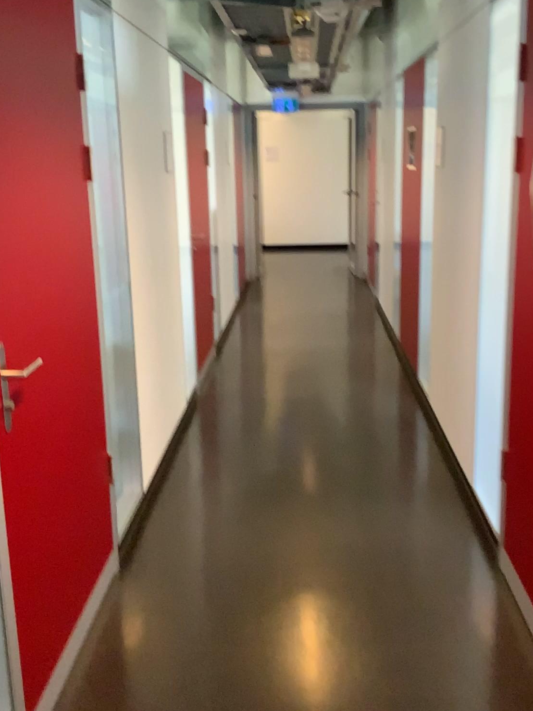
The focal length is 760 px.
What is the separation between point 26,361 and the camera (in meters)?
2.13

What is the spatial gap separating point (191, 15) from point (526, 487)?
148 inches

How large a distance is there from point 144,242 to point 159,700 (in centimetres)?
216

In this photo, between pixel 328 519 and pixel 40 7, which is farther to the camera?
pixel 328 519

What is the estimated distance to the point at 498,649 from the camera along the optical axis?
8.09 feet

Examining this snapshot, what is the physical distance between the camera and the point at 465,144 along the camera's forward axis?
11.2 feet

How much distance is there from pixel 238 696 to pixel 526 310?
1.45 m

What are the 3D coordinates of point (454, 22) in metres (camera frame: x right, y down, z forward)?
(0.90, -1.58, 3.53)

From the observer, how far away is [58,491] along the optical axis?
94.9 inches

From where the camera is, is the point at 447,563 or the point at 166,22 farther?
the point at 166,22

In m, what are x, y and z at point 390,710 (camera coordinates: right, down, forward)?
(0.35, 1.01, 2.23)

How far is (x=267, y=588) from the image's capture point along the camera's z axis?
9.34 feet

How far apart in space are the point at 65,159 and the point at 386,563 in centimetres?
189

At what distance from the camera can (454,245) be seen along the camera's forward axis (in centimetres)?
381

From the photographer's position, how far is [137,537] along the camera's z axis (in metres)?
3.24

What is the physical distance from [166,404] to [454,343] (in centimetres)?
157

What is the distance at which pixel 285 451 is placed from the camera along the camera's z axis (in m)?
4.09

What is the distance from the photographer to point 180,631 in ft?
8.57

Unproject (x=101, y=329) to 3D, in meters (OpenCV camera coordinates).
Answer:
(-0.66, -0.11, 3.10)

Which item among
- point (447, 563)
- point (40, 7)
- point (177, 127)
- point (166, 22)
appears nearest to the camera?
point (40, 7)

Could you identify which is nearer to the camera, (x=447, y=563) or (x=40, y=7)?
(x=40, y=7)

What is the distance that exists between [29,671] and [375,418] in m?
2.71

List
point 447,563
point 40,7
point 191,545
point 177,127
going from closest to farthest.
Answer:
1. point 40,7
2. point 447,563
3. point 191,545
4. point 177,127
